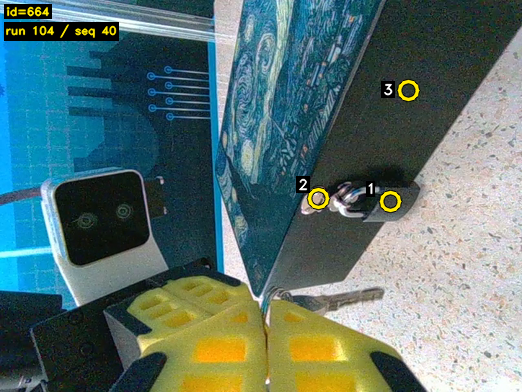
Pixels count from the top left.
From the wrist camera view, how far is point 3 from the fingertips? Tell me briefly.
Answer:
Approximately 0.132 m.
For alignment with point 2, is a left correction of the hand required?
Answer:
nope
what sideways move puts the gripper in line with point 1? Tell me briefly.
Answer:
0.079 m to the right, roughly.
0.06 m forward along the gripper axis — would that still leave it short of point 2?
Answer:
yep
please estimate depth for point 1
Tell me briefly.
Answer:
Roughly 0.202 m.
